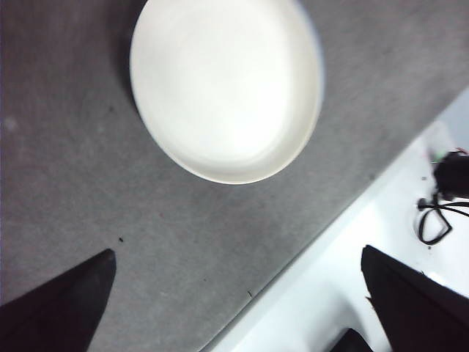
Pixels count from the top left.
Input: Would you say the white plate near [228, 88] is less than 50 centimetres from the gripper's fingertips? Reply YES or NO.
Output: YES
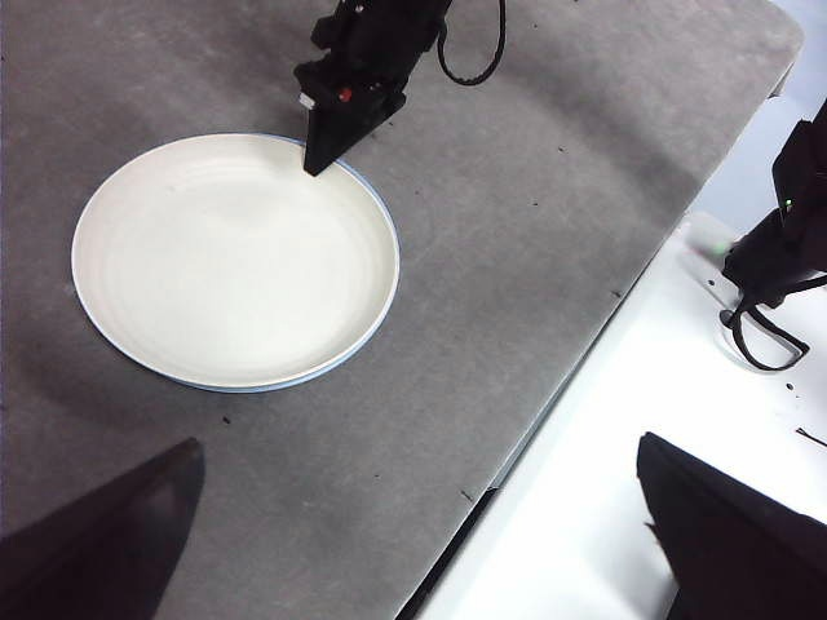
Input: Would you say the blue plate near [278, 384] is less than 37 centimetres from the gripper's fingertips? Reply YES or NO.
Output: YES
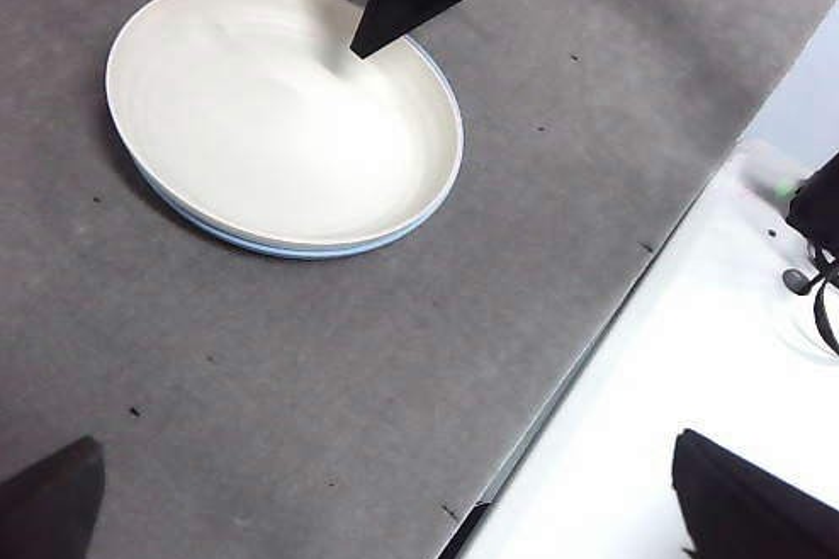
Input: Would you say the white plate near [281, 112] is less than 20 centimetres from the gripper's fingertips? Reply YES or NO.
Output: NO
